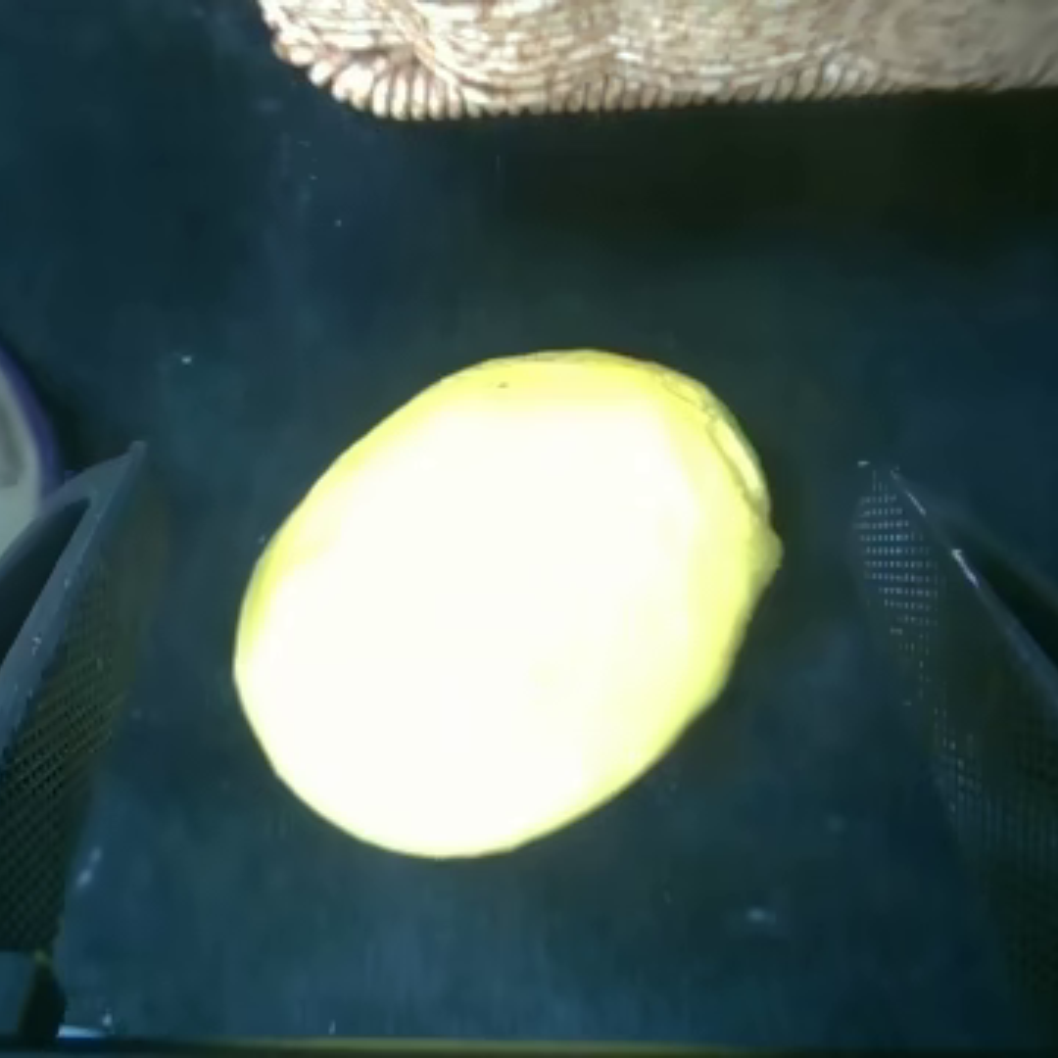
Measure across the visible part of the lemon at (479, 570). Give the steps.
Actual span: about 5.8 cm
Endpoints: (352, 443), (662, 753)
Span in pixels = sqrt((662 - 352)^2 + (753 - 443)^2) = 438 px
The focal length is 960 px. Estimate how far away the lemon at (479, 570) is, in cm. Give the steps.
Depth = focal length * actual span / span in pixels = 960 * 5.8 / 438 = 12.7 cm
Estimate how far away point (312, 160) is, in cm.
15.3
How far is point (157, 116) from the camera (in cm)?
15.5
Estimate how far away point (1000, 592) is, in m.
0.100
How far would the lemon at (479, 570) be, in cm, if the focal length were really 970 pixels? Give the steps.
Depth = focal length * actual span / span in pixels = 970 * 5.8 / 438 = 12.8 cm
